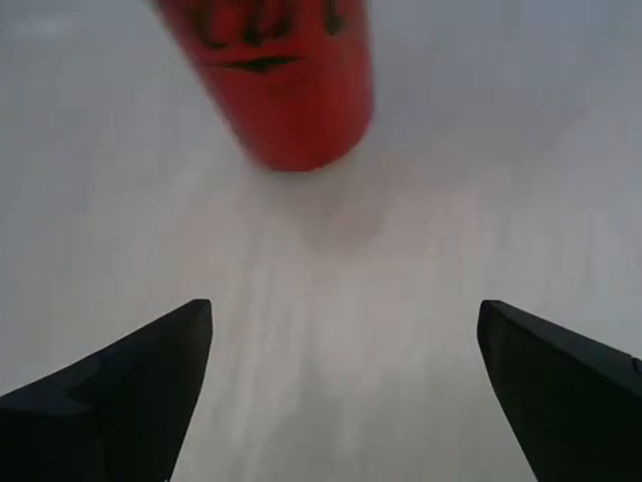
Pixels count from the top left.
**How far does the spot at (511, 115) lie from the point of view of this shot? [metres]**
~0.188 m

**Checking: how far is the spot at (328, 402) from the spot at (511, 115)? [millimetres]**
~139 mm

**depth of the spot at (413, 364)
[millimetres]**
~160 mm

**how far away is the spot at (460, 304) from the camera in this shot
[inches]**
~6.5 in

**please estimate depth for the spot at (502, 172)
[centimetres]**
~18.0 cm

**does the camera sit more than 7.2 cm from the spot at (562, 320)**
Yes

